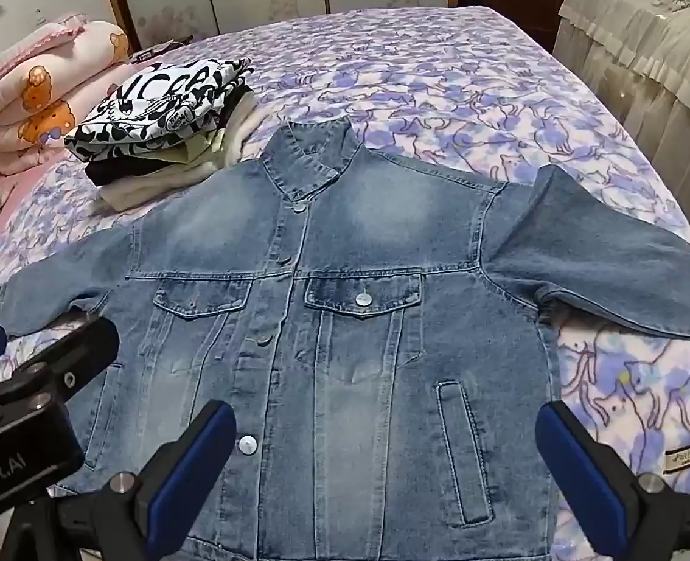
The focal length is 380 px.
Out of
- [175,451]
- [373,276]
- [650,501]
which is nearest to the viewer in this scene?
[650,501]

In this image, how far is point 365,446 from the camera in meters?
0.292

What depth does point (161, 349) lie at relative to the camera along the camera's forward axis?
0.377 metres

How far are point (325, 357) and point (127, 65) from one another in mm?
1632

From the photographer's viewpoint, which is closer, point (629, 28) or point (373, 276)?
point (373, 276)

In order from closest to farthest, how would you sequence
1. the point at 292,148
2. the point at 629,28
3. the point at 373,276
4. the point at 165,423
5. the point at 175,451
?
the point at 175,451, the point at 165,423, the point at 373,276, the point at 292,148, the point at 629,28

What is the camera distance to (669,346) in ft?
0.924

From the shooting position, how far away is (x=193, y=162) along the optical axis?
55.3 centimetres

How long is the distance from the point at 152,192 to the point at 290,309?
1.288 ft

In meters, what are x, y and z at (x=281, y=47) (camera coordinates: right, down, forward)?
(-0.230, -0.772, 1.055)

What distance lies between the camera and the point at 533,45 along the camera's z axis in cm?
80.6

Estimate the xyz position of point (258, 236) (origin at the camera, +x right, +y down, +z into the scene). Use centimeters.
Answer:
(-11.2, -5.7, 47.6)

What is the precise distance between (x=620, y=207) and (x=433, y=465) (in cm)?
42.8

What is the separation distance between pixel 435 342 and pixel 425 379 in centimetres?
4.1

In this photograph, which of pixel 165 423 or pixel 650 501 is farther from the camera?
pixel 165 423

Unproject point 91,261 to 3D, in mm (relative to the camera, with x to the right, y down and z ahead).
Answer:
(-425, -35, 518)

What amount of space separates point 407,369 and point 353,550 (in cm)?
17.0

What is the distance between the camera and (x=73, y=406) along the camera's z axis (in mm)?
352

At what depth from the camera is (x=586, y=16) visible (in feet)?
3.566

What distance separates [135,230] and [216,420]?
18.76 inches

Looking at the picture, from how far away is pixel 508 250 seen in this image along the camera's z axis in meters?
0.381

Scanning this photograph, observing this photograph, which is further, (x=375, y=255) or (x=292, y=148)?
(x=292, y=148)

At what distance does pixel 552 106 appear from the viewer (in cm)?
58.0
